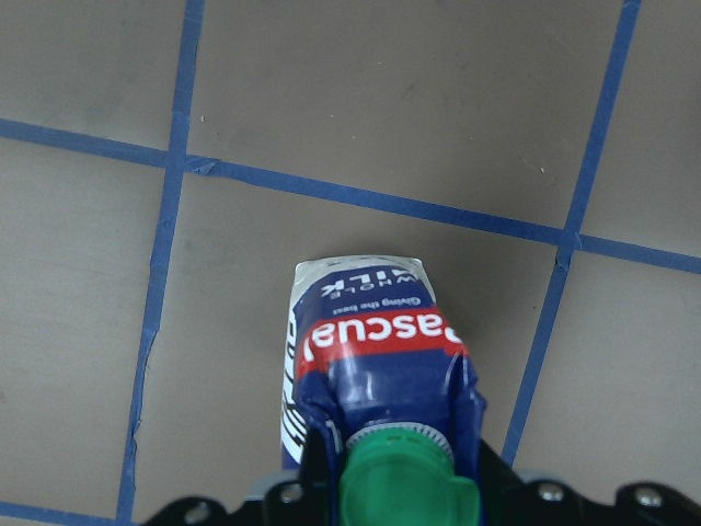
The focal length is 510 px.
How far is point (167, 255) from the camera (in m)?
0.30
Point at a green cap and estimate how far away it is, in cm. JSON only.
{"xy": [397, 483], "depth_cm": 12.6}
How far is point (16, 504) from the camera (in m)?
0.33
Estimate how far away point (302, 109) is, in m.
0.29
